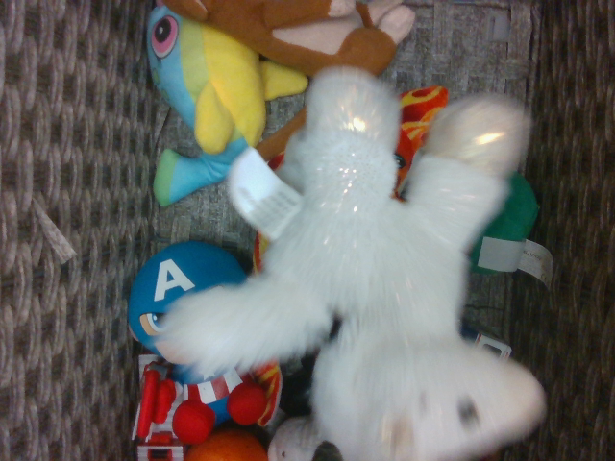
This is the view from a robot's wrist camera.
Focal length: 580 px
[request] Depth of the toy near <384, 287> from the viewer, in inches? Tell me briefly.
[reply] Somewhere near 6.3 in.
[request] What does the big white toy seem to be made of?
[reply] Soft, fluffy plush fabric
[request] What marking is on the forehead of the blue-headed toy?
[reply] A white letter A
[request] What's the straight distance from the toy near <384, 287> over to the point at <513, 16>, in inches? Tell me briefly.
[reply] About 7.3 in, straight-line.
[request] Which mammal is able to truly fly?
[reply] The bat
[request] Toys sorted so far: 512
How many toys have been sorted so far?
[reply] So far, 512 toys have been sorted.
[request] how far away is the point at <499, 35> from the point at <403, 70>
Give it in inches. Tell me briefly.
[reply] Roughly 1.9 in.
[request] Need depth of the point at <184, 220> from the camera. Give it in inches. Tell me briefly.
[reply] Around 11.4 in.
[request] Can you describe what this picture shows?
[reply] A woven bin holds a jumble of soft toys, with a blurry white furry one in front of a yellow and blue one, a brown one and a Captain America figure.
